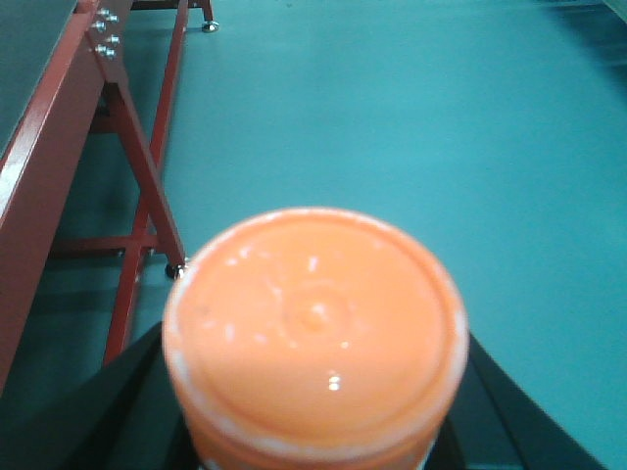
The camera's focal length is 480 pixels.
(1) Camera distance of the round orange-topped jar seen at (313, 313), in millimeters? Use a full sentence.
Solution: Looking through the camera, the round orange-topped jar seen at (313, 313) is about 91 mm away.
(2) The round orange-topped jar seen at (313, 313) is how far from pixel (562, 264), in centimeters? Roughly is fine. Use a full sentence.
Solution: The vector from pixel (562, 264) to the round orange-topped jar seen at (313, 313) has a length of 144 cm.
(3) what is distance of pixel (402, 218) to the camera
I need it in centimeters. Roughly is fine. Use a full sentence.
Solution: The range from the camera to pixel (402, 218) is 152 cm.
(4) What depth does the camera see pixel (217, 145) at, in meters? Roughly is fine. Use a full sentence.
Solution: The distance from the camera to pixel (217, 145) is 1.73 m.
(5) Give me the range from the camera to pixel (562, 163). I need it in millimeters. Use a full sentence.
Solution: In this image, the depth of pixel (562, 163) is roughly 1622 mm.
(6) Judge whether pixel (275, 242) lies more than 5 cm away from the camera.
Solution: Yes.
